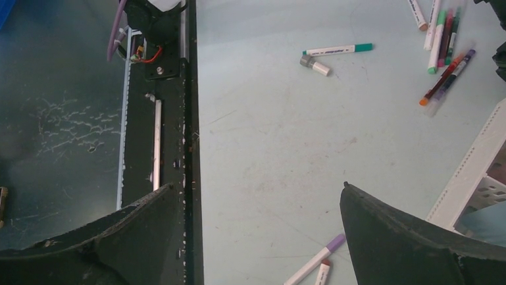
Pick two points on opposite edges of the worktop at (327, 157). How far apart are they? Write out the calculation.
Actual size ≈ 42.7 cm
Edge pixels: (201, 157), (462, 157)
Apparent size = 462 − 201 = 261 px
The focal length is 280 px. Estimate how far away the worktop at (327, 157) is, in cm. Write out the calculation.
Depth = focal length × actual size / apparent size = 280 × 42.7 / 261 = 45.8 cm
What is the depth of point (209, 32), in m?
0.575
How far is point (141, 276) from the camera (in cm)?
10.2
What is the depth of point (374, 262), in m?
0.106
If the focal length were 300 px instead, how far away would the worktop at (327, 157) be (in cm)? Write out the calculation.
Depth = focal length × actual size / apparent size = 300 × 42.7 / 261 = 49.1 cm
